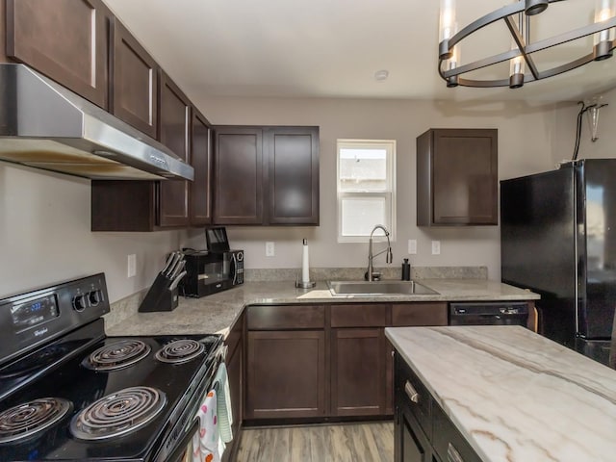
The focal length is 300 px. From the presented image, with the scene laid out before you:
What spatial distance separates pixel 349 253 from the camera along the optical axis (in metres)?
2.77

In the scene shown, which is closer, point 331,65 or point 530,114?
point 331,65

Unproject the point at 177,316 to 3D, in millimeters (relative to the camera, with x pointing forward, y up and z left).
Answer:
(1732, -488, 747)

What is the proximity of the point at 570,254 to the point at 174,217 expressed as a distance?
2.49 meters

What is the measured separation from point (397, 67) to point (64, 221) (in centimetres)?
225

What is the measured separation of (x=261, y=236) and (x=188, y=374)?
172 centimetres

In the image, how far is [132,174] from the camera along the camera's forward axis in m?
1.31

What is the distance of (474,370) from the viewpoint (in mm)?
1010

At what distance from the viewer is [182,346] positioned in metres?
1.30

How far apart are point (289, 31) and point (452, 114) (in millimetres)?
1770

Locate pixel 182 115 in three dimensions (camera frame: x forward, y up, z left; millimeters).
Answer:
(1811, 689, 752)

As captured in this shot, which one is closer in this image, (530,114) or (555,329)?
(555,329)

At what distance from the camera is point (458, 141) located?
94.7 inches

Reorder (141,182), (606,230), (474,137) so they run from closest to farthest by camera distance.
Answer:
1. (141,182)
2. (606,230)
3. (474,137)

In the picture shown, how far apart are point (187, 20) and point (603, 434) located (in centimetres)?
238

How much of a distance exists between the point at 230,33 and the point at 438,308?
224cm

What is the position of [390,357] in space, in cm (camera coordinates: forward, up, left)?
(212, -89, -58)

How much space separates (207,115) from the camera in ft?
8.81

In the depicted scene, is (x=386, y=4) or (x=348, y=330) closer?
(x=386, y=4)

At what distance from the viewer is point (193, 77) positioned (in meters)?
2.36

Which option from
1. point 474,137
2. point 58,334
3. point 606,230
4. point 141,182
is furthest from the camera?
point 474,137

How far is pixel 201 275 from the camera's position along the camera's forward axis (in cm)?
213

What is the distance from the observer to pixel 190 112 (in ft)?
6.27
